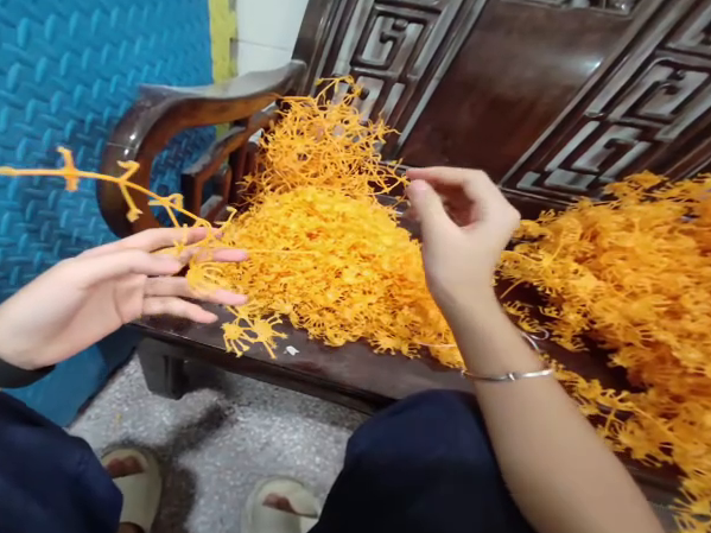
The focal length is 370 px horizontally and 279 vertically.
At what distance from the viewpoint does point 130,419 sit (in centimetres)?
53.7

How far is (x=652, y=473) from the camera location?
17.84 inches

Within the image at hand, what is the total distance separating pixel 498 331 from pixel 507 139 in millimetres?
514

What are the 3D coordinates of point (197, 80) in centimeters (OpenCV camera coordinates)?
(-21.9, -34.8, 49.7)

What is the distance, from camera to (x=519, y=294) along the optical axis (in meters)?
0.588

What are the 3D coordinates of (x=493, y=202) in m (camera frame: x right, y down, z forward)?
(0.080, -0.052, 0.273)

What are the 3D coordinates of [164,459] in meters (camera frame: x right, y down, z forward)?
(-0.292, 0.402, 0.514)

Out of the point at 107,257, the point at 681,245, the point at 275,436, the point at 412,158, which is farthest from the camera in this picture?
the point at 412,158

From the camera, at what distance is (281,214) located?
1.414ft

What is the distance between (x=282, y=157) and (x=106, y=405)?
0.599 metres

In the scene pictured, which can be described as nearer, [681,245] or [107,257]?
[107,257]

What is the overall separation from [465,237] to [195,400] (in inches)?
23.01

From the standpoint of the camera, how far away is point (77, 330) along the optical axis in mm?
162

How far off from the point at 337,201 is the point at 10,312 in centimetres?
39.1

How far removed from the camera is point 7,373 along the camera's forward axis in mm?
138

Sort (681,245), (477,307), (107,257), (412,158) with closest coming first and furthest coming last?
1. (107,257)
2. (477,307)
3. (681,245)
4. (412,158)

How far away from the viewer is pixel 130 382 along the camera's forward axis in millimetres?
579

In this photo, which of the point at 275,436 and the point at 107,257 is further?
the point at 275,436

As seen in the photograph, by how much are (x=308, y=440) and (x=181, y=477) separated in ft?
0.722

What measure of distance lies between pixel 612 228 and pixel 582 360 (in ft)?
0.683

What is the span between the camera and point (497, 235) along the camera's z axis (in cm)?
27.1

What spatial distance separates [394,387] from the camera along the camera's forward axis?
1.329 feet

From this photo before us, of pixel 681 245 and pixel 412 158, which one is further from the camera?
pixel 412 158
